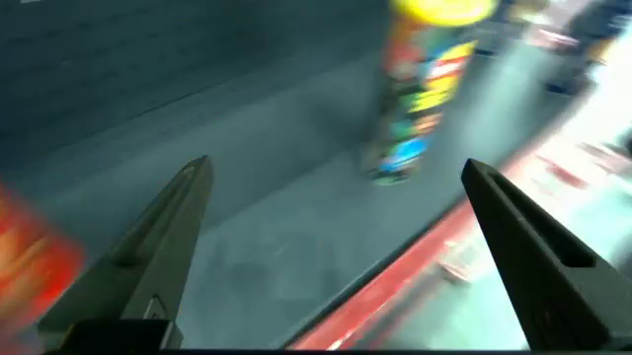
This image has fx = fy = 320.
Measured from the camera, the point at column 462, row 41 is 0.25 metres away.
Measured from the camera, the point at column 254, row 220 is 0.35 metres away.
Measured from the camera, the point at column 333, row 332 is 0.30 metres away.
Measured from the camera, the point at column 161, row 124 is 0.40 metres away.
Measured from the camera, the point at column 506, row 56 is 0.58 metres away.
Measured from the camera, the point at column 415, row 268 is 0.35 metres away.
